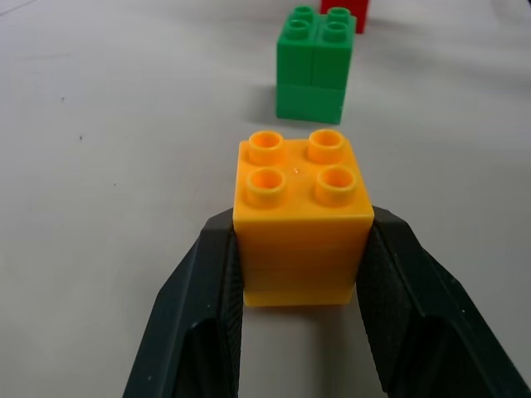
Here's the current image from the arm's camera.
### Quick check: width of the yellow-orange cube @ [302, 217]?
a: 6 cm b: 3 cm
b: 3 cm

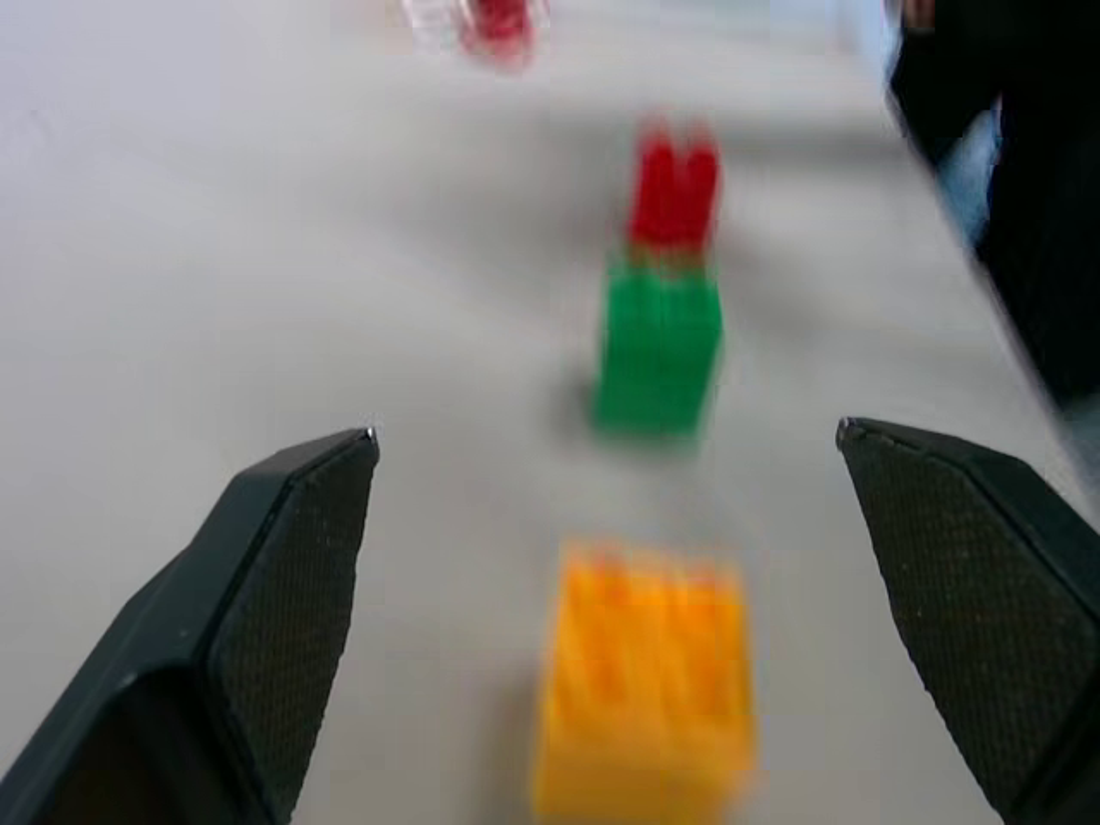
### Quick check: width of the green cube @ [660, 342]? Report lengths in centimeters. A rough figure will do.
3 cm

